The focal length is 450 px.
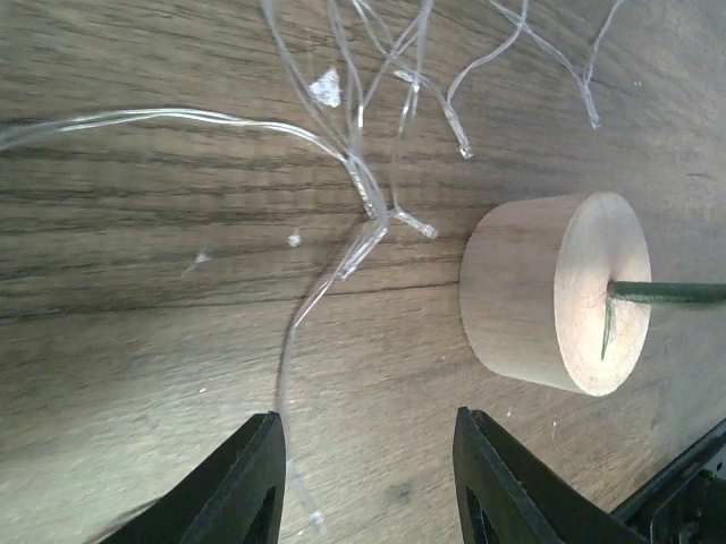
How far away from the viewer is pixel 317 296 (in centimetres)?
16.7

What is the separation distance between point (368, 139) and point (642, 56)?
28.1 centimetres

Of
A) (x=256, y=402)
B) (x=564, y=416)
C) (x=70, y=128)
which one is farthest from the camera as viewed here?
(x=564, y=416)

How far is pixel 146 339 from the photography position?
0.434ft

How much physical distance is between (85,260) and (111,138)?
0.116 ft

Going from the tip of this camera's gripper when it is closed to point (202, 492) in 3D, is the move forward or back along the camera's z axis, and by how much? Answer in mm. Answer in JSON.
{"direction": "back", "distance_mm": 34}

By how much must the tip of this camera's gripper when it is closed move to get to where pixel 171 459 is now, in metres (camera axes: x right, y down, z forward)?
(-0.061, 0.022, 0.042)

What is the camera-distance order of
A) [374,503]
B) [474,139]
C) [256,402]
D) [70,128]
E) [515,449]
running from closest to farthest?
[515,449], [70,128], [256,402], [374,503], [474,139]

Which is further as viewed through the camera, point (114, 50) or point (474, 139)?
point (474, 139)

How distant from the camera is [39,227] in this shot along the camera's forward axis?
0.116 m

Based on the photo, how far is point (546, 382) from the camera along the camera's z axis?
0.200m

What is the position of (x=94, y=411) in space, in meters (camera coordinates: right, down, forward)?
(-0.077, 0.038, 0.124)

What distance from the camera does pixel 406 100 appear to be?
0.192m

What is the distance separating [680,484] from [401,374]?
32.9cm

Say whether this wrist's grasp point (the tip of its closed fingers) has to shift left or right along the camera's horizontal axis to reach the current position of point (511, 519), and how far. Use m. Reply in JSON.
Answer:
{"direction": "right", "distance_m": 0.021}

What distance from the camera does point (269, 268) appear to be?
15.6cm

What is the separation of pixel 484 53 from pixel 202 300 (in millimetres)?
184

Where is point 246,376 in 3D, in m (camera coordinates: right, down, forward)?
(-0.041, 0.034, 0.151)

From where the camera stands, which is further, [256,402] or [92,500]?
[256,402]

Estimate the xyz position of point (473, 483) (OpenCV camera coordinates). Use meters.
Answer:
(0.020, 0.040, 0.085)

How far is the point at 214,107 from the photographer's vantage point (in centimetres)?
14.3

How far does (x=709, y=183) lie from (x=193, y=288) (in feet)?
1.598

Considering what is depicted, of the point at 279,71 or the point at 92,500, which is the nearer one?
the point at 92,500

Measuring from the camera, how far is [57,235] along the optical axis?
118 millimetres

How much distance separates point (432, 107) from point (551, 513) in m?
0.181

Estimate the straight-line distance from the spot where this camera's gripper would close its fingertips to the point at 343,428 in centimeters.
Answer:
8.5

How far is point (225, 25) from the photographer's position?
145 millimetres
